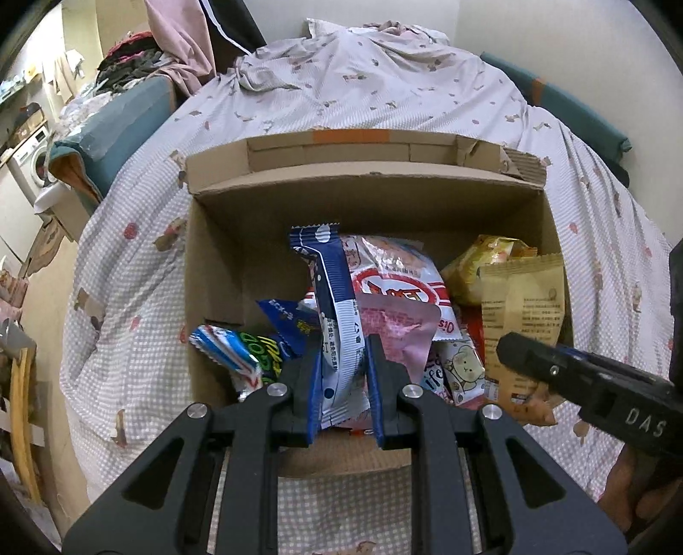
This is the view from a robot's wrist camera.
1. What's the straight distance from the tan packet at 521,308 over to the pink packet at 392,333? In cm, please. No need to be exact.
About 8 centimeters
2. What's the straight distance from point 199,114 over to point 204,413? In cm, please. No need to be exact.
About 61 centimeters
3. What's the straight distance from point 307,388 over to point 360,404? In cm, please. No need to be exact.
About 4 centimeters
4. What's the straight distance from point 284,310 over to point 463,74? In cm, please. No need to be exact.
About 109 centimeters
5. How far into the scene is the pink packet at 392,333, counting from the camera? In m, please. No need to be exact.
About 0.15 meters
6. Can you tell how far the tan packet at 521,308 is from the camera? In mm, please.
About 124 millimeters
